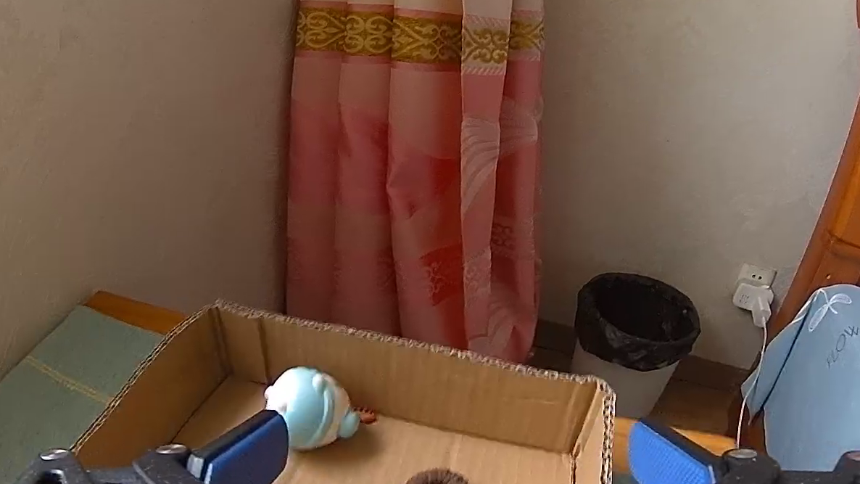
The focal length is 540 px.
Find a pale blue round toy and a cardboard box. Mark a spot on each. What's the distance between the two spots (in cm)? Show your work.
Pale blue round toy: at (307, 397), depth ≈ 28.3 cm
Cardboard box: at (528, 436), depth ≈ 32.1 cm
Difference across the image ≈ 12.9 cm
Depth difference = 32.1 − 28.3 = 3.8 cm
Straight-line distance = √(difference across the image² + depth difference²) = √(12.9² + 3.8²) = 13.4 cm
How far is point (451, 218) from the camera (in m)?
0.755
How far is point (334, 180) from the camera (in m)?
0.725
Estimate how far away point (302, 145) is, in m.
0.706
